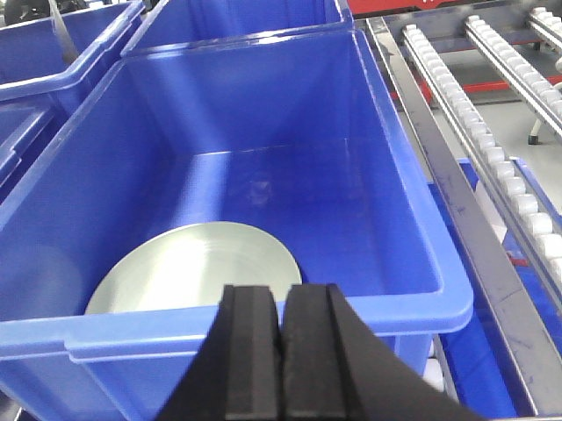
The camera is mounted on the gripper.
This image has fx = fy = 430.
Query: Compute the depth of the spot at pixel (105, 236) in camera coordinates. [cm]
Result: roughly 50.8 cm
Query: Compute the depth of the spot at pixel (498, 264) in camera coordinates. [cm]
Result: roughly 44.5 cm
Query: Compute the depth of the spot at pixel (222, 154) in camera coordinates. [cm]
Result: roughly 71.1 cm
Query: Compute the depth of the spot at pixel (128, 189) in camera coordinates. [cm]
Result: roughly 58.1 cm
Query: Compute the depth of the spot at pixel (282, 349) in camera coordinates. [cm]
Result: roughly 8.9 cm
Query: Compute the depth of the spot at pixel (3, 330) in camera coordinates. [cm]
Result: roughly 27.4 cm
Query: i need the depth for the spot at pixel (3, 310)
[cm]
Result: roughly 34.4 cm
